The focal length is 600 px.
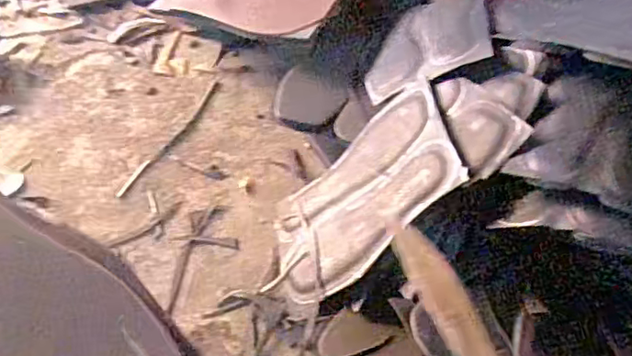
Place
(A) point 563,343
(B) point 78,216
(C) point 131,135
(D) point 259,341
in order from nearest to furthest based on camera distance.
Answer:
(A) point 563,343 → (D) point 259,341 → (B) point 78,216 → (C) point 131,135

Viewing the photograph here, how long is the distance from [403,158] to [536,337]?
22.8 centimetres

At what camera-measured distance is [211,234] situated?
0.779 meters

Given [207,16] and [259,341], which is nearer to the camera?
[259,341]

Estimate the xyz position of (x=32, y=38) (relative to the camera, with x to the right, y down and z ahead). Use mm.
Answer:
(-460, -227, 973)

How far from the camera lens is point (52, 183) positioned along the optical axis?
0.823 m

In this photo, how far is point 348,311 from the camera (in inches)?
25.15

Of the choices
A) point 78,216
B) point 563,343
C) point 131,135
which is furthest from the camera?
point 131,135

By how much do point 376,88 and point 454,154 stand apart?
184mm

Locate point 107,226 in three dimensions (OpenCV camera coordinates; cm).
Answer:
(-27.0, 6.2, 77.7)

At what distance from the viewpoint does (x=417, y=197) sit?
2.030 ft

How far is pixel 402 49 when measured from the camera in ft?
2.586

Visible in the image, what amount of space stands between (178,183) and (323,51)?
0.891 ft

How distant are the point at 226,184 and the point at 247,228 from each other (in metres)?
0.075

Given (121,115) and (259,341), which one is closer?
(259,341)

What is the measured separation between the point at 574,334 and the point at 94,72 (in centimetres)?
76.2

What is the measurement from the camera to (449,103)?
26.44 inches

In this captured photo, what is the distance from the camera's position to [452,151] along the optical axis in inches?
23.79

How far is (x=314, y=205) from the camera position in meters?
0.733

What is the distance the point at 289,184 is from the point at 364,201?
0.164 metres

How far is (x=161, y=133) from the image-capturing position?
86.6cm

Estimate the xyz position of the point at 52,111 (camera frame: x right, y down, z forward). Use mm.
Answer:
(-392, -99, 894)

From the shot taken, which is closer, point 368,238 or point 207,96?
point 368,238
